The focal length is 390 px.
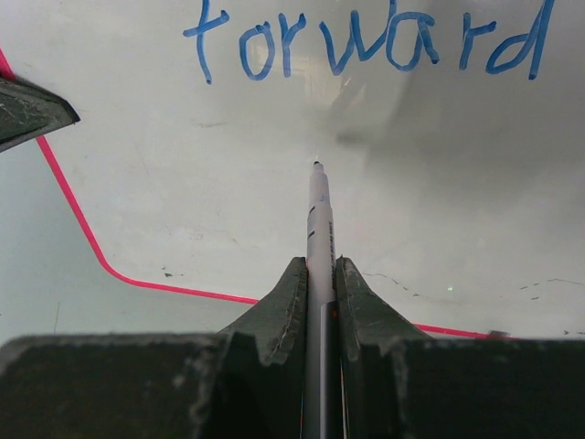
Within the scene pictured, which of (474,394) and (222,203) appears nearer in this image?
(474,394)

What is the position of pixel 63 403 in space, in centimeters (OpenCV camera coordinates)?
(-1.8, 1.4, 3.2)

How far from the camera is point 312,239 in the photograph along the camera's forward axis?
139 mm

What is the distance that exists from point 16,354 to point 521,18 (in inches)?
7.12

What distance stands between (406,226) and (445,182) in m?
0.037

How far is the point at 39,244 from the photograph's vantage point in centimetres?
35.1

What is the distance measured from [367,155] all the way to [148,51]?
0.116m

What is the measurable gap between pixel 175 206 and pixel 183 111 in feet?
0.228

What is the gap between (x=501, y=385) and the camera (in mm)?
30

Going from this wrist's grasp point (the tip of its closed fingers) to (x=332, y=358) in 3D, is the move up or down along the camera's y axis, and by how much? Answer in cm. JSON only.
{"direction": "down", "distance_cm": 1.7}

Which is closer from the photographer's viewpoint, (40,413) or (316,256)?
(40,413)

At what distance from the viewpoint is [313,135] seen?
200 mm

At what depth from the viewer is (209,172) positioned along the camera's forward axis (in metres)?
0.230

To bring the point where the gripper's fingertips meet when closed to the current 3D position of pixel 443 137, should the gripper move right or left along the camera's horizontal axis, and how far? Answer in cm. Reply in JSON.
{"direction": "right", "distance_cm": 6.1}

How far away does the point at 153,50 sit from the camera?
18.8 cm

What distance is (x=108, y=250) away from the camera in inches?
11.79

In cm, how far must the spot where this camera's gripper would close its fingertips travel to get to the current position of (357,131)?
7.8

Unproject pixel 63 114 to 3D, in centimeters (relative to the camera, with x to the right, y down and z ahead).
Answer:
(-12.1, -5.5, 21.8)

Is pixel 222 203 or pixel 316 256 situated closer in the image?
pixel 316 256

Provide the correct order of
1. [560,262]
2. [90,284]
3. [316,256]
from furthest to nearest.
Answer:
1. [90,284]
2. [560,262]
3. [316,256]

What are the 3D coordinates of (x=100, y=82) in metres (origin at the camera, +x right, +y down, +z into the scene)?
(-0.096, -0.069, 0.206)

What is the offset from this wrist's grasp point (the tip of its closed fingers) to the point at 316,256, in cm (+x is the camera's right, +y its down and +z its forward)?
(-0.4, -0.6, -1.9)

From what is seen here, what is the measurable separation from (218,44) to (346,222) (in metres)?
0.117

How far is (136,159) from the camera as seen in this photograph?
23.5 cm

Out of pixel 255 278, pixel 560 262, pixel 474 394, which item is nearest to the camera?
pixel 474 394

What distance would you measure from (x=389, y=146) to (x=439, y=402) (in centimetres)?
17.5

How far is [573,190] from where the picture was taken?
18.7 cm
